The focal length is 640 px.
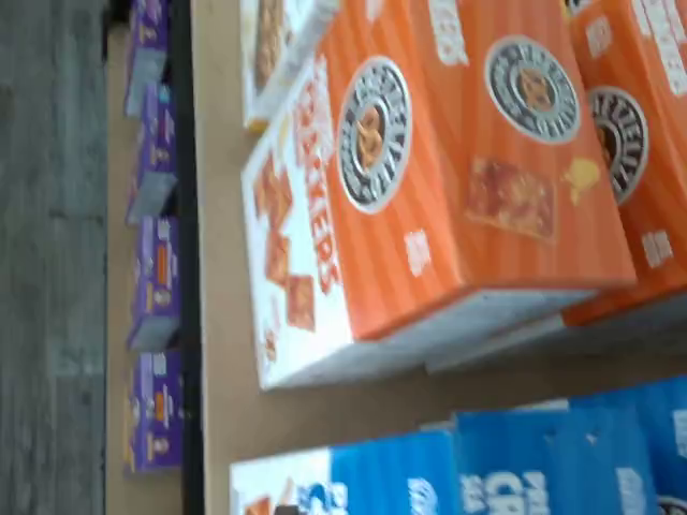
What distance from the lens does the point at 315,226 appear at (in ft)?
0.948

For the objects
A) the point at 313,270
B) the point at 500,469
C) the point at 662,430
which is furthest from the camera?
the point at 313,270

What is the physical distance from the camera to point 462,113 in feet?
0.690

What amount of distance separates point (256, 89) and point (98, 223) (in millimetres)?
777

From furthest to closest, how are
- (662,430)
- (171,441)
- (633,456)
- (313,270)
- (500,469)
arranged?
(171,441)
(313,270)
(662,430)
(633,456)
(500,469)

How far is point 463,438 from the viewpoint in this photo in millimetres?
169

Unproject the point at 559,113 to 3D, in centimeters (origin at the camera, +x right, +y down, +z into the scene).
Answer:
(7.2, -5.4, 22.7)

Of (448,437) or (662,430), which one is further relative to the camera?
(662,430)

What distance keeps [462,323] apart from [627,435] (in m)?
0.071

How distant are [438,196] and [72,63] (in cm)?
114.7

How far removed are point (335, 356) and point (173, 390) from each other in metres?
0.551

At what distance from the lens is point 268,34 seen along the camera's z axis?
1.229 feet

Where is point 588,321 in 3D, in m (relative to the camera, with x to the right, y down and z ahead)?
(0.108, 0.024, 0.298)

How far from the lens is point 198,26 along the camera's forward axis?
43.1cm

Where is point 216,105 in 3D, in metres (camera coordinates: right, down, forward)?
(-0.088, -0.105, 0.418)

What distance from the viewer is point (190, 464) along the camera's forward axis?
38.6cm

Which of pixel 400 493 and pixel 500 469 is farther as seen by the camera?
pixel 400 493

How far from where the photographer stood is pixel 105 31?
3.771 ft

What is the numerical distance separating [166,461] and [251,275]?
0.462 m

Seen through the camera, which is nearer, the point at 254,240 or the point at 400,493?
the point at 400,493

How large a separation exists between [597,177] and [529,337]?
12.2cm

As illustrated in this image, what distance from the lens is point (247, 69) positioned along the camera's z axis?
41.6cm

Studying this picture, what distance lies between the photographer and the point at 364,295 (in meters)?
0.247
